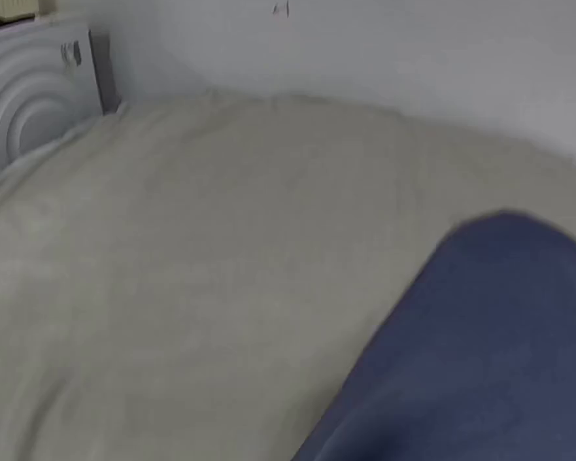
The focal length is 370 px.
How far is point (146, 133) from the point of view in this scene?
2.383 ft

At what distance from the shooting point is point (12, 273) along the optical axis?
34.8cm

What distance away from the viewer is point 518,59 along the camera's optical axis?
802mm

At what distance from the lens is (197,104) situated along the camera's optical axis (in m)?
0.920

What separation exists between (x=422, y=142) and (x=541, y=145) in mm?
480

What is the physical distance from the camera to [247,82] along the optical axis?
1104 millimetres

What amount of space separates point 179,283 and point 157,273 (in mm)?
30

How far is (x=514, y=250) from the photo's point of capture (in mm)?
357

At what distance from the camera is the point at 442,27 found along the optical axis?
2.765 ft

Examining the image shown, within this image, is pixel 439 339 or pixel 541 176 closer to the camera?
pixel 439 339

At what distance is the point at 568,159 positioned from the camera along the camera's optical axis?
0.764 meters

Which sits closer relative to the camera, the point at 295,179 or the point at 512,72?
the point at 295,179

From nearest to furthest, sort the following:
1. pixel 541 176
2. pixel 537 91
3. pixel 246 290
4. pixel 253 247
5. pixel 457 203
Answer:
pixel 246 290 < pixel 253 247 < pixel 457 203 < pixel 541 176 < pixel 537 91

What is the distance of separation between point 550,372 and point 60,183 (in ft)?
2.250

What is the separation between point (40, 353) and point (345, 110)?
2.582 feet

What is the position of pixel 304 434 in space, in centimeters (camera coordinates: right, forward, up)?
(1.0, 19.9, -12.2)

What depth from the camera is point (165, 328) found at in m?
0.275

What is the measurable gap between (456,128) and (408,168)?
14.61 inches

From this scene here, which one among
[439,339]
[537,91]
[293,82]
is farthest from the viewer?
[293,82]

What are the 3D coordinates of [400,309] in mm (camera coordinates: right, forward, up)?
(92, 289, -62)

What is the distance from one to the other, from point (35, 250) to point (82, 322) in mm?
169

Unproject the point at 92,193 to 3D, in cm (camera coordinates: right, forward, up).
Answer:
(-27.8, 49.5, 6.5)

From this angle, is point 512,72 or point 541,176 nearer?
point 541,176
